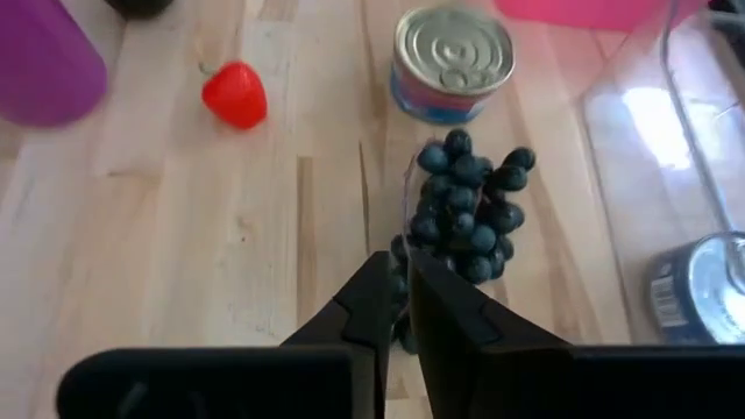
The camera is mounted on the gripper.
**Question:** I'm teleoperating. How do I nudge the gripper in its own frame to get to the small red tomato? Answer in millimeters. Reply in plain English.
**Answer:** To touch the small red tomato, the robot must shift its gripper 100 mm to the left, 36 mm up and 163 mm forward.

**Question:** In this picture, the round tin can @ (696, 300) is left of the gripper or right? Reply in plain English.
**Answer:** To bring the tool in line with the round tin can @ (696, 300), nudge it right.

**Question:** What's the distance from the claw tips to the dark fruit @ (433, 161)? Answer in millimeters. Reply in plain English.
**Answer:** Measured from the fingertips, the dark fruit @ (433, 161) is 137 mm away.

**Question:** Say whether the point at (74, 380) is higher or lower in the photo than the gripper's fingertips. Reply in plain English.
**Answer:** The point at (74, 380) is lower in the photo.

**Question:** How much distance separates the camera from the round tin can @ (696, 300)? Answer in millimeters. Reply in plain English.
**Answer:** The camera sees the round tin can @ (696, 300) at a depth of 214 mm.

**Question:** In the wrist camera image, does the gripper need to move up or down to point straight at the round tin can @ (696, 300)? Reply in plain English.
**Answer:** To face the round tin can @ (696, 300) head-on, the arm should shift in its camera frame down.

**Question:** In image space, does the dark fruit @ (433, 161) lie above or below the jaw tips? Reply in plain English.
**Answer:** The dark fruit @ (433, 161) appears above the jaw tips in the photo.

